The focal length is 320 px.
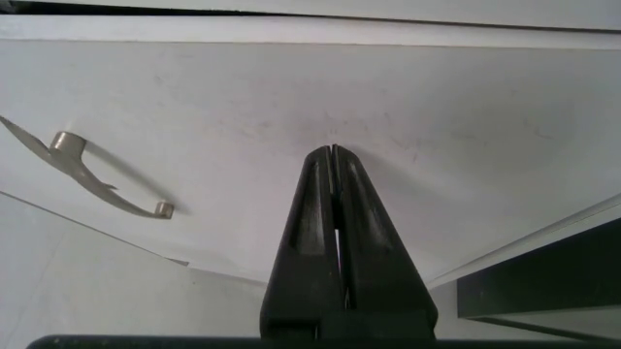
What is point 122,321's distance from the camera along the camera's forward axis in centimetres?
96.1

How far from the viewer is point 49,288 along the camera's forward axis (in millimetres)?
1042

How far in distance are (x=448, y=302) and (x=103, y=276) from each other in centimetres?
107.8

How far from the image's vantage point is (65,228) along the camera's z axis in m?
1.130

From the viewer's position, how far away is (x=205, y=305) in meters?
0.953

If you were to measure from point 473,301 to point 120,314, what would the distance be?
101.5cm

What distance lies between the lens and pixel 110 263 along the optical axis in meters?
1.052

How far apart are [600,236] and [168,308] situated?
40.73 inches

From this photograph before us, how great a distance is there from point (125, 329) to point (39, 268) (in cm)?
42.8

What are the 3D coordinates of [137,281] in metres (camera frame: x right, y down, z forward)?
(-0.551, 0.351, 1.011)

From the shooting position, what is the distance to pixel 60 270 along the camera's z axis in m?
1.063

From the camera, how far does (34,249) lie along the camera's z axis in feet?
3.650

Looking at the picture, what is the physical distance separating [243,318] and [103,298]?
470mm

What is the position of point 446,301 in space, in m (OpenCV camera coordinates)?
(0.385, 0.361, 0.876)

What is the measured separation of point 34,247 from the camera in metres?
1.114

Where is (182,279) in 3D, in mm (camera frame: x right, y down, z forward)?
(-397, 338, 994)

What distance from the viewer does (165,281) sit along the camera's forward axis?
999mm

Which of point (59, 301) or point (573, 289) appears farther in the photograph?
point (59, 301)

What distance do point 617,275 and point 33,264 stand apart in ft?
4.969

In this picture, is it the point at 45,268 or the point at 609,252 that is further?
the point at 45,268
